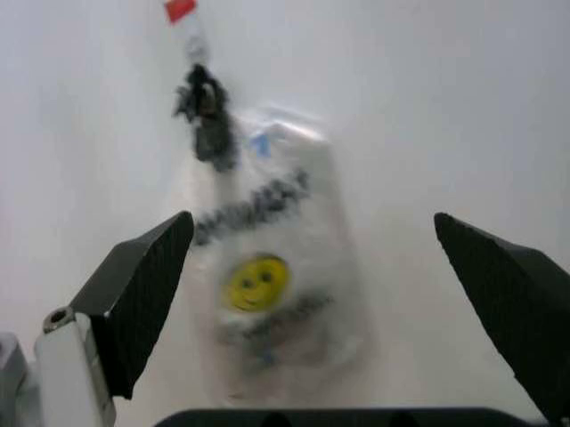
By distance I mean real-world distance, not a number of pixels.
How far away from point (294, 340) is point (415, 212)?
0.24m

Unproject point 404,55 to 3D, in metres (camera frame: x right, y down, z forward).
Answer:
(0.162, -0.160, 0.381)

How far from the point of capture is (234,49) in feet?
1.40

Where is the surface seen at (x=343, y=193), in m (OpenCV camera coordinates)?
(0.092, -0.025, 0.441)

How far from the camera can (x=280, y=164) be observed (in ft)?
1.43

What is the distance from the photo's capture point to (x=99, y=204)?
1.811ft

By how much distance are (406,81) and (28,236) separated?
771 millimetres

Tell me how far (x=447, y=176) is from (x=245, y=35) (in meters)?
0.33

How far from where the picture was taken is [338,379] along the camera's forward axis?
0.51m

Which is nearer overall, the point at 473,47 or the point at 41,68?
the point at 473,47

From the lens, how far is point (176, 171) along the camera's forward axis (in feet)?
1.63

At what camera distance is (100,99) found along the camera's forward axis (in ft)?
1.64

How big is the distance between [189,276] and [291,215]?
20.6 centimetres

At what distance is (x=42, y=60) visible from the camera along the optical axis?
50.6 centimetres

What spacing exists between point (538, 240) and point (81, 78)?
2.436 feet

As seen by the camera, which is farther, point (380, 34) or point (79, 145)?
point (79, 145)

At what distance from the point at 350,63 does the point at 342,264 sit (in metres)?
0.22

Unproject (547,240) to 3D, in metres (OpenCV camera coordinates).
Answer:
(0.365, 0.026, 0.394)

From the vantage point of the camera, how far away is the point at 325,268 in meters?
0.46

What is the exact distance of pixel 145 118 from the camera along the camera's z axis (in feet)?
1.60
